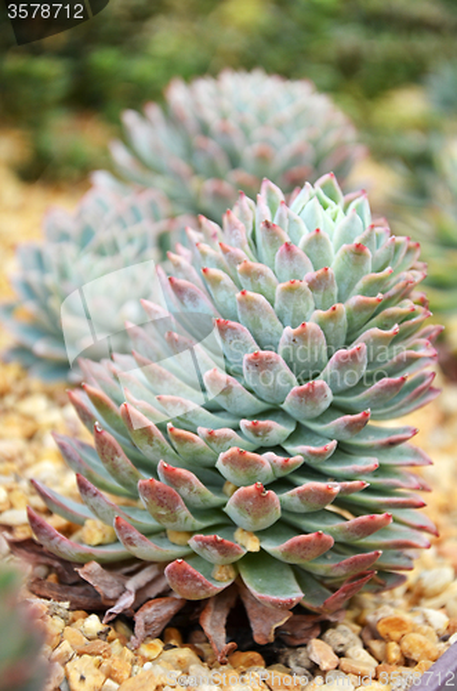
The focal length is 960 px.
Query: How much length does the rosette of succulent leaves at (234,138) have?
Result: About 139 millimeters
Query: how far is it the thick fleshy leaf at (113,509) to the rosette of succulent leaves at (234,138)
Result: About 264 millimeters
